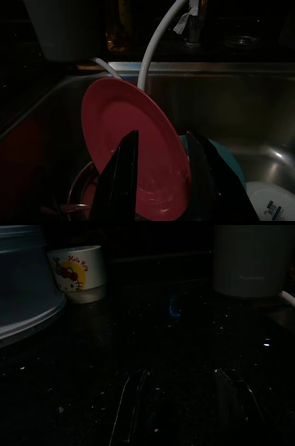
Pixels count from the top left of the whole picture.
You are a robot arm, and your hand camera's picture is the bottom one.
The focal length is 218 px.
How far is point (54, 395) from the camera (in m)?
0.18
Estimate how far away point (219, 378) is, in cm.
9.3
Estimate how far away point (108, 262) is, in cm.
41.4
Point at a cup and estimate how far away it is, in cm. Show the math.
Position in the image: (78, 272)
Edge pixels: (55, 279), (104, 269)
Span in pixels = sqrt((104 - 55)^2 + (279 - 269)^2) = 50 px
Real span ≈ 7.9 cm
Depth = focal length * real span / span in pixels = 218 * 7.9 / 50 = 34.4 cm
